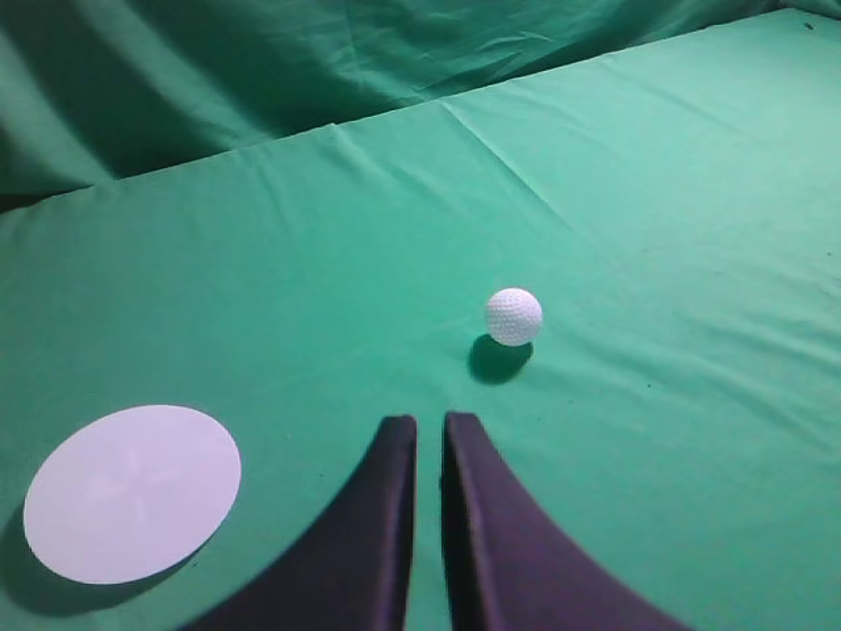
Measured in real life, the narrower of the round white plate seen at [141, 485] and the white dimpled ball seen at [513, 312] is the white dimpled ball.
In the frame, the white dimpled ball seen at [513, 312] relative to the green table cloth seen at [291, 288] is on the right.
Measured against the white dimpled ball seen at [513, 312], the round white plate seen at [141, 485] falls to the left in the image.
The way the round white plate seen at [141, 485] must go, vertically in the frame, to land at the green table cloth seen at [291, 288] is up.
